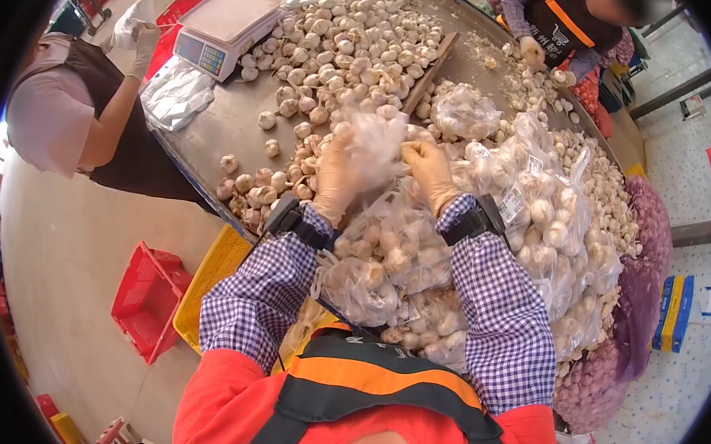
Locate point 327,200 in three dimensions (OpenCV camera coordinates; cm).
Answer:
(-4.5, -3.3, 39.1)

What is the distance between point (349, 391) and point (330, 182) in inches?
11.98

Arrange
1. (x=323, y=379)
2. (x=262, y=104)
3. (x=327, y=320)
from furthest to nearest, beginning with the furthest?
(x=327, y=320)
(x=262, y=104)
(x=323, y=379)

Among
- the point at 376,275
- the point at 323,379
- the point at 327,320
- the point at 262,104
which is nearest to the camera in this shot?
the point at 323,379

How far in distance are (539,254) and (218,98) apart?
2.920 feet

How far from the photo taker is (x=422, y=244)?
451 mm

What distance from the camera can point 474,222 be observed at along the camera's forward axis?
32.0 cm

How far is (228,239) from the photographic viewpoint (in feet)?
2.094

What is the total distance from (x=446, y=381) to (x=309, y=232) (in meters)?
0.280

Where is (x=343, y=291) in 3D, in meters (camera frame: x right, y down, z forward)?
(-0.022, 0.122, 0.428)

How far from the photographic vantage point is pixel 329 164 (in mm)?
411

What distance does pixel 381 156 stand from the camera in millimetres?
403

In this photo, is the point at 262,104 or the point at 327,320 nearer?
the point at 262,104

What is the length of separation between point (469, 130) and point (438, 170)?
0.992ft

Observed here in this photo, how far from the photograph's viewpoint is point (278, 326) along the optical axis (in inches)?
13.47

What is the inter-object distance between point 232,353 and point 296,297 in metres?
0.159

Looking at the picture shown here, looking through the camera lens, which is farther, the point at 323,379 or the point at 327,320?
the point at 327,320

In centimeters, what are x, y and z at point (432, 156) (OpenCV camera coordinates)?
(11.9, -10.3, 36.7)

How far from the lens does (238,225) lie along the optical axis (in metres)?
0.485

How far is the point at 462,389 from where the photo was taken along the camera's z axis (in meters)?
0.221

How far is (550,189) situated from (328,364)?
46.3 centimetres

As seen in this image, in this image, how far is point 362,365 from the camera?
0.253 meters
